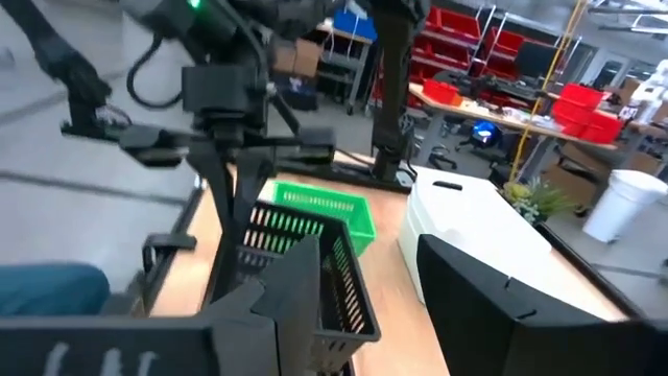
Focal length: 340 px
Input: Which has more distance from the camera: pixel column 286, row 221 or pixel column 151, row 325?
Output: pixel column 286, row 221
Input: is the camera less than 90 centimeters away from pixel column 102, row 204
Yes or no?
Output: no
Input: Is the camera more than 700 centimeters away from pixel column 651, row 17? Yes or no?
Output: no
